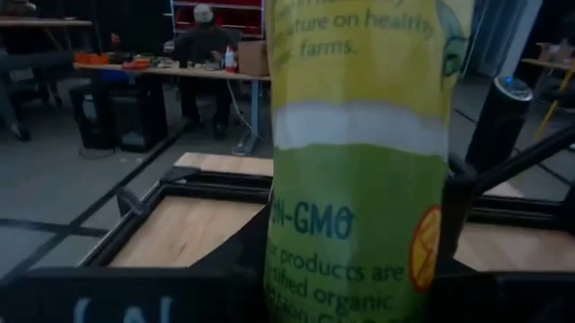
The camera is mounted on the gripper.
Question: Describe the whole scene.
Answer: A yellow and green food package with printed text fills the middle of the view, close to the camera. Behind it are a light wooden surface with black frame pieces and a grey floor with dark lines. Farther back, someone is at a cluttered table in a workshop-like room.

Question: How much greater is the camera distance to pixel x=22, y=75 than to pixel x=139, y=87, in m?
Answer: 0.51

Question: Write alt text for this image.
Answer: A yellow and green package held up close to the camera in a workshop-like room.

